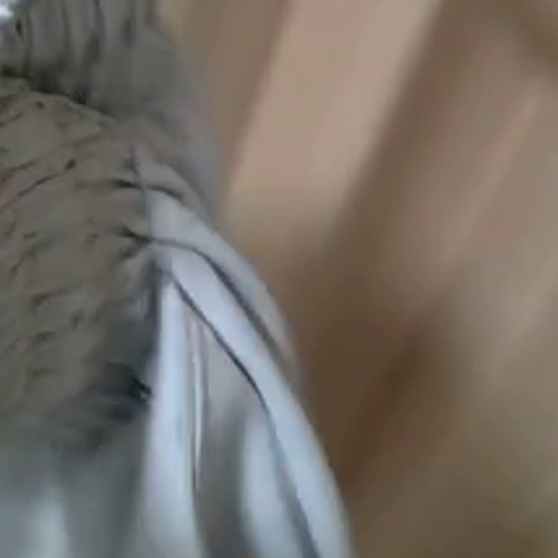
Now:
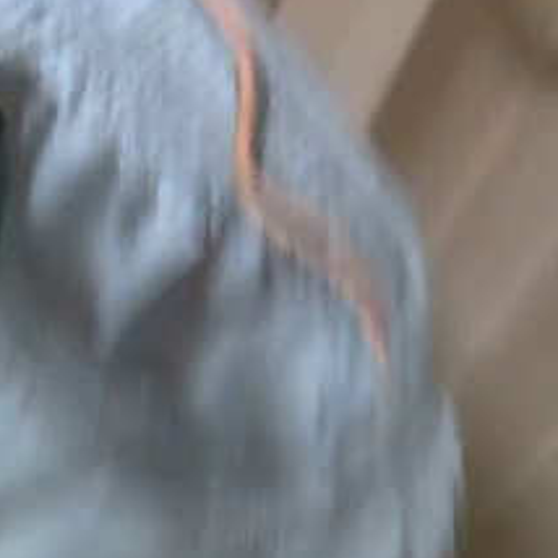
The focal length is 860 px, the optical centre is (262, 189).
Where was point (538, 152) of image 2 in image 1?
[555, 150]
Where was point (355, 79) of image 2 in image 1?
[365, 85]
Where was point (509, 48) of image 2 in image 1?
[519, 46]
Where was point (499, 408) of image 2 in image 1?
[529, 408]
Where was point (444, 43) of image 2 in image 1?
[453, 44]
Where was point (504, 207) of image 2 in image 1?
[523, 206]
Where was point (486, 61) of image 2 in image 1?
[496, 60]
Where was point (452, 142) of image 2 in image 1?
[466, 143]
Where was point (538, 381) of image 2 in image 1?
out of view
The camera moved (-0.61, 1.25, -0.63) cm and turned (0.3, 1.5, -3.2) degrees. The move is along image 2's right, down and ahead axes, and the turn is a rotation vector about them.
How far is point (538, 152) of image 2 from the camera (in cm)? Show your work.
Match in image 1: (555, 150)
Lens distortion: small
With the camera's turn undone = (555, 150) rotated by (-0.3, -1.5, 3.2) degrees = (532, 170)
Parallax in y = 170 - 152 = 18 px
Pixels from centre = 170 - 189 = -19 px
Depth = (focal length * move down - pixels from centre * move ahead) / parallax = (860 * 1.25 - (-19) * (-0.63)) / 18 = (1075 - 11.97) / 18 = 1063.03 / 18 = 59.1 cm
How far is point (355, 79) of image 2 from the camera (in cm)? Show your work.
Match in image 1: (365, 85)
Lens distortion: small
With the camera's turn undone = (365, 85) rotated by (-0.3, -1.5, 3.2) degrees = (348, 95)
Parallax in y = 95 - 79 = 16 px
Pixels from centre = 95 - 189 = -94 px
Depth = (focal length * move down - pixels from centre * move ahead) / parallax = (860 * 1.25 - (-94) * (-0.63)) / 16 = (1075 - 59.22) / 16 = 1015.78 / 16 = 63.5 cm
